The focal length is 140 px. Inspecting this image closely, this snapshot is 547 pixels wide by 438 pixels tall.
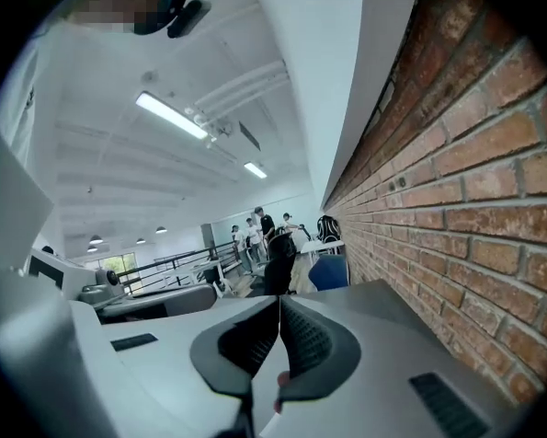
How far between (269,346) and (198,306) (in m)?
0.075

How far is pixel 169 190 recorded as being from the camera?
4.120m

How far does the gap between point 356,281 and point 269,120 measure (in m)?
2.870

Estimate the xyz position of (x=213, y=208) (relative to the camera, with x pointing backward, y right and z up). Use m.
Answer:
(-5.129, -2.288, 0.418)

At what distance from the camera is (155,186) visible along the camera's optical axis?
362.5 centimetres

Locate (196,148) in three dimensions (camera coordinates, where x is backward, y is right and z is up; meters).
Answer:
(-2.845, -1.787, 1.634)

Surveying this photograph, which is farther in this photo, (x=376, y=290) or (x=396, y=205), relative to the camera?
(x=376, y=290)

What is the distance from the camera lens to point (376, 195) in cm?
54.4

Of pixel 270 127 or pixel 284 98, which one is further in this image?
pixel 270 127

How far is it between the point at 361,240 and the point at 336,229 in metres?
1.017

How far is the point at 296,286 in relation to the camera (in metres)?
2.489

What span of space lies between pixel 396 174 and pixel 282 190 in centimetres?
447.7

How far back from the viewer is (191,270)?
222.7 centimetres

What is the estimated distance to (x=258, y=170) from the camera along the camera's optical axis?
3.828 m

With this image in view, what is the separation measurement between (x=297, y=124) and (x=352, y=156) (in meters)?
2.356

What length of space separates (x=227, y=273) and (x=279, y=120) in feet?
14.758

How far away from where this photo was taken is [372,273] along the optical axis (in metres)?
0.741

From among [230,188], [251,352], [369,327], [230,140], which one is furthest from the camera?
[230,188]

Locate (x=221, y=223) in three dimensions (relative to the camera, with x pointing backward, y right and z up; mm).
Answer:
(-5043, -1960, -143)

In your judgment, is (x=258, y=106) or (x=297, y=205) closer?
(x=258, y=106)

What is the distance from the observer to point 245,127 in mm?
2234

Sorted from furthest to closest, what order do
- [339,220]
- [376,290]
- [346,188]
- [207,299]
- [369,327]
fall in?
[339,220], [346,188], [376,290], [369,327], [207,299]

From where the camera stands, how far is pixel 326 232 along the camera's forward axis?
1.974 meters
